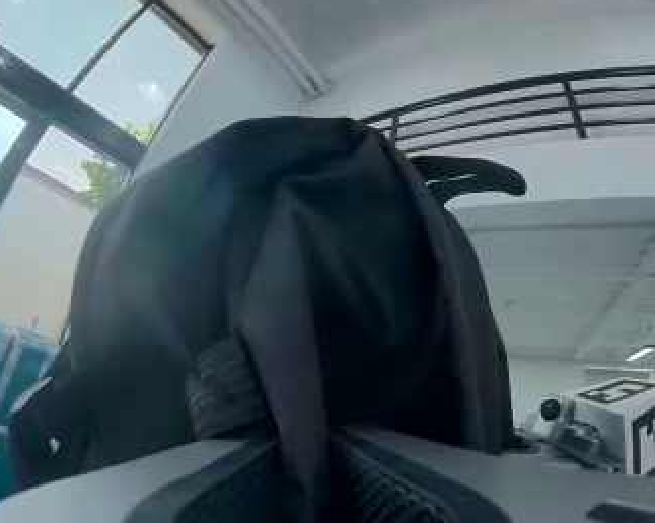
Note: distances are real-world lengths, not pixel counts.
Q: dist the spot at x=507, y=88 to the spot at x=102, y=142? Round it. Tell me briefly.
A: Somewhere around 3.6m.
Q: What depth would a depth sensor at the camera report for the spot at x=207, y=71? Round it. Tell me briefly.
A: Estimated at 2.9m.
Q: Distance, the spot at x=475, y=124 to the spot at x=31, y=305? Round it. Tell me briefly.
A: Roughly 3.9m.
